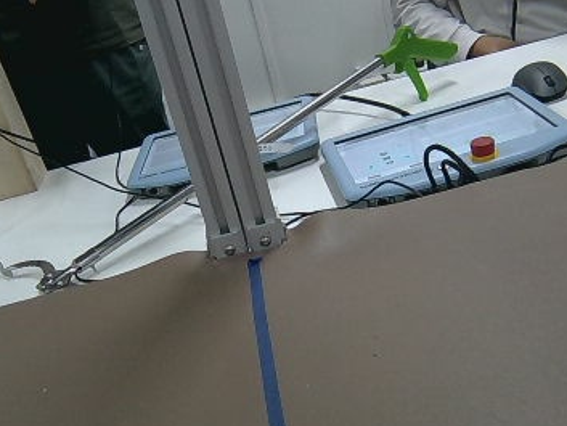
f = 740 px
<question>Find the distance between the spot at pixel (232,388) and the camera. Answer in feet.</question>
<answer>Approximately 1.6 ft</answer>
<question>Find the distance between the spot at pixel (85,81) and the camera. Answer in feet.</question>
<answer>Approximately 5.0 ft</answer>
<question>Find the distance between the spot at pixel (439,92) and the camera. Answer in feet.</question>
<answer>Approximately 4.1 ft</answer>
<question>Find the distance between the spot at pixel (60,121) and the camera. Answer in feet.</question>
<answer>Approximately 5.0 ft</answer>
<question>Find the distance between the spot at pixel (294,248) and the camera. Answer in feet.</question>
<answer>Approximately 2.2 ft</answer>
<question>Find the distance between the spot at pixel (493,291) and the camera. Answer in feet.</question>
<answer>Approximately 1.7 ft</answer>
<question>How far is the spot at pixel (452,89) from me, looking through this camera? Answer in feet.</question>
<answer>Approximately 4.1 ft</answer>
